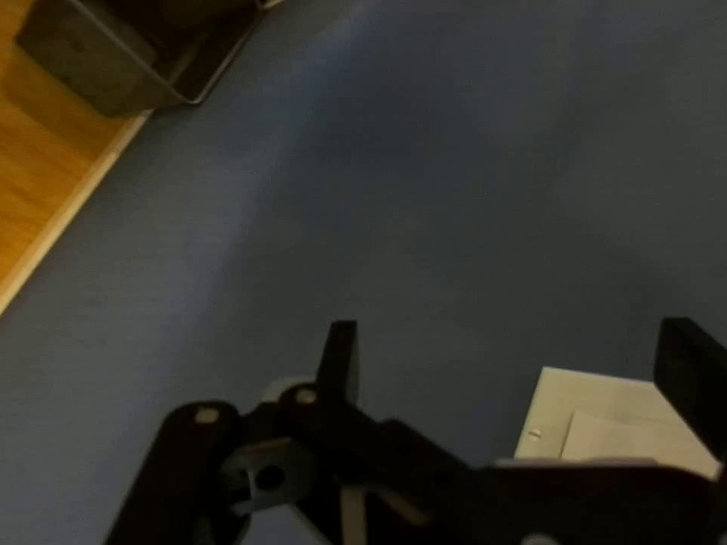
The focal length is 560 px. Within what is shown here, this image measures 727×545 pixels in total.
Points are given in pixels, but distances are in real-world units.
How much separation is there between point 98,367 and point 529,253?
491 mm

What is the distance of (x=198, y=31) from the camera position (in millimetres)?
1170

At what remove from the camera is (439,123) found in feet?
1.481

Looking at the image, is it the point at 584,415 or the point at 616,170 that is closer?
the point at 584,415

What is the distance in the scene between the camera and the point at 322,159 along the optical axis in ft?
1.809

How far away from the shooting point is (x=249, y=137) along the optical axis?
72.6 centimetres

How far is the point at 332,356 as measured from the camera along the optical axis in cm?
13.4

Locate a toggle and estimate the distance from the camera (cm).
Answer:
(625,438), 21.8 cm

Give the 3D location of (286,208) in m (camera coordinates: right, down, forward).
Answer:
(-0.073, -0.062, 0.542)

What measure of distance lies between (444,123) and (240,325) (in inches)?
9.34

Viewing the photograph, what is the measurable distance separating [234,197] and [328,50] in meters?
0.243

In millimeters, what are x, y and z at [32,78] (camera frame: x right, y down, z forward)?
(-614, -363, 1085)

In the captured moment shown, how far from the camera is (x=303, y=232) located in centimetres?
49.3

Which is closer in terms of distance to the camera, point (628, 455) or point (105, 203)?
point (628, 455)

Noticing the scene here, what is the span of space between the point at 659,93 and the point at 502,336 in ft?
0.582

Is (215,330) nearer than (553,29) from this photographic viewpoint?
No

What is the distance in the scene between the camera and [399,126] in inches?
19.32

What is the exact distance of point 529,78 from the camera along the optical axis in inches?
16.13
